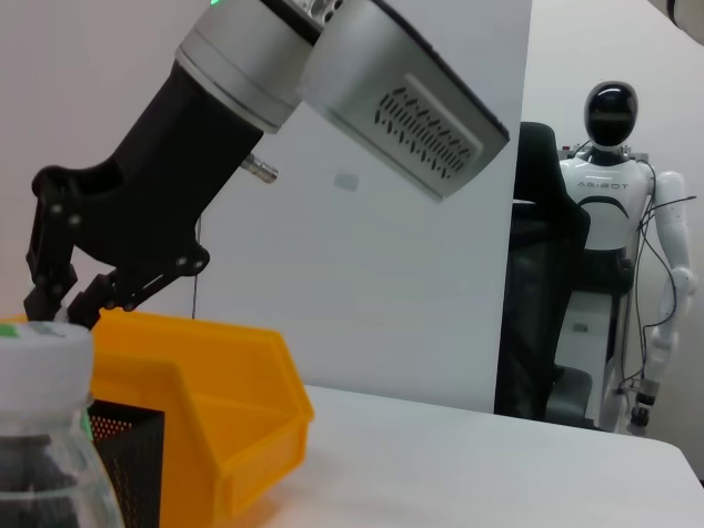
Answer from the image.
1. Could you check which is nearer to the camera, the point at x=446, y=261 or the point at x=90, y=446?
point at x=90, y=446
2. Could you check which is nearer to the camera, the point at x=392, y=430 or the point at x=555, y=91?
point at x=392, y=430
3. Could you check which is nearer to the camera, the point at x=615, y=399 or the point at x=232, y=424?
point at x=232, y=424
4. How far does the point at x=596, y=414 lie from the point of view of this shot (centimetres)? Number only.
231.8
